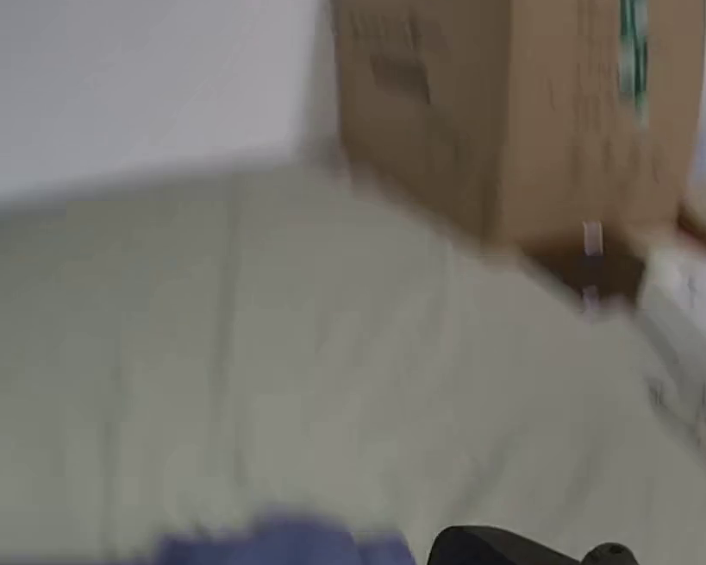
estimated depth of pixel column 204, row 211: 829 millimeters
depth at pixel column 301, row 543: 320 millimeters
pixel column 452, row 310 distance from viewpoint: 612 millimeters
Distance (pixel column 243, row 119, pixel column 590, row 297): 816 millimeters
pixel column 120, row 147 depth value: 985 millimeters
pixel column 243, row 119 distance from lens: 1086 millimeters
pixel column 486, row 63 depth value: 650 millimeters
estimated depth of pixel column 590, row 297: 678 millimeters
